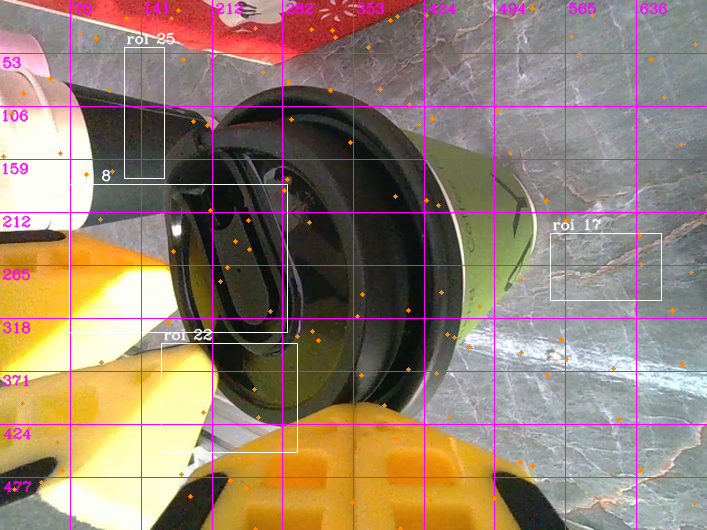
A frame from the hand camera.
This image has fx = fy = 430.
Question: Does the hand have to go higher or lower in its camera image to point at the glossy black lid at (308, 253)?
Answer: Up

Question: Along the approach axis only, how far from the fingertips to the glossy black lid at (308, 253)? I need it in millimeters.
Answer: About 16 mm

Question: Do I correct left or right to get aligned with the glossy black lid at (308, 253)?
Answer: Left

